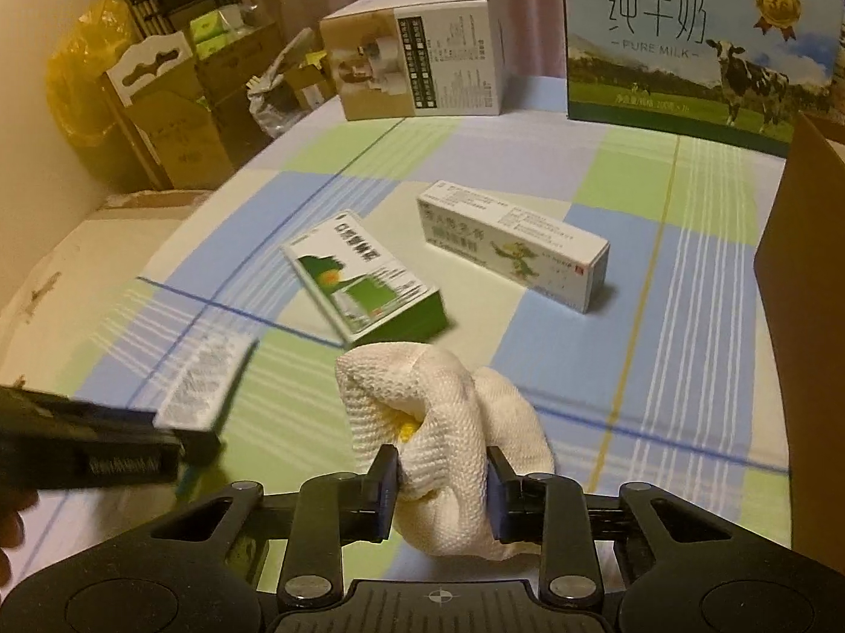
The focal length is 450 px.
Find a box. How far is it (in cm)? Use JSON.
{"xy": [556, 259], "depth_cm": 23.4}
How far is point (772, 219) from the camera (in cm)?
21.5
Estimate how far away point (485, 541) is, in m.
0.125
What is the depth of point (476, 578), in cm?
16.6
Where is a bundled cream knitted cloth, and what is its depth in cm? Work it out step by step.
Pixel: (398, 390)
Edges: (426, 345), (478, 555)
Apparent size = sqrt((478 - 426)^2 + (555 - 345)^2) = 216 px
Real size ≈ 6.8 cm
Distance from the camera = focal length * real size / apparent size = 450 * 6.8 / 216 = 14.2 cm
